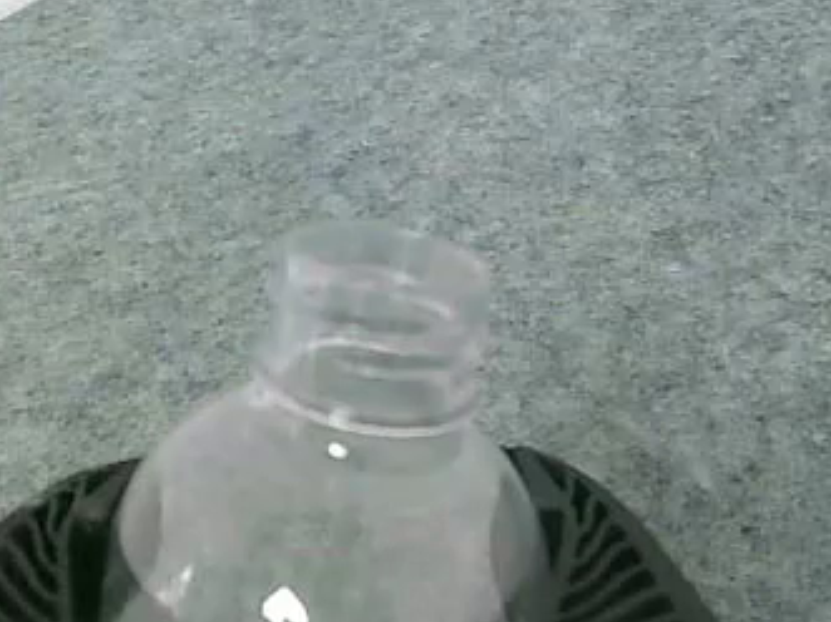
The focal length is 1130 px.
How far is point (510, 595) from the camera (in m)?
0.111
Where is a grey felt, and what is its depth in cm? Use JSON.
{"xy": [706, 28], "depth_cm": 29.0}
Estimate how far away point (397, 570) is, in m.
0.112
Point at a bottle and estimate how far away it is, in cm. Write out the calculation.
Position in the image: (327, 563)
Endpoints: (115, 537), (546, 558)
Apparent span = √((546 − 115)² + (558 − 537)²) = 432 px
Real span ≈ 4.3 cm
Distance = focal length × real span ÷ apparent span = 1130 × 4.3 ÷ 432 = 11.2 cm
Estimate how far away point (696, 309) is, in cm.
23.9
